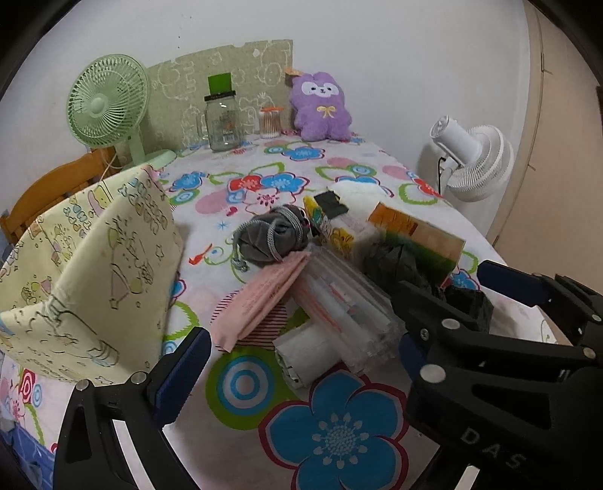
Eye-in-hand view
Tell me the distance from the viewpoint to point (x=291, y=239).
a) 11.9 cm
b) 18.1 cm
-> b)
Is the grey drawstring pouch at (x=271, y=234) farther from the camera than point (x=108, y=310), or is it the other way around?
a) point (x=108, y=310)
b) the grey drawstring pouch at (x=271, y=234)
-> b)
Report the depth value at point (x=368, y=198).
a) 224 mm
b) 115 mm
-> a)
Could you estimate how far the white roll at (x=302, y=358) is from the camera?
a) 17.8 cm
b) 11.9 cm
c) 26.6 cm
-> b)
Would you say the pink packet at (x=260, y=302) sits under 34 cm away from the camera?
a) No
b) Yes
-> b)
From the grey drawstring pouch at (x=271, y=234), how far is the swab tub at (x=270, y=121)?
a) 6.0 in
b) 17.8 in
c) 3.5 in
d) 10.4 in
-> b)
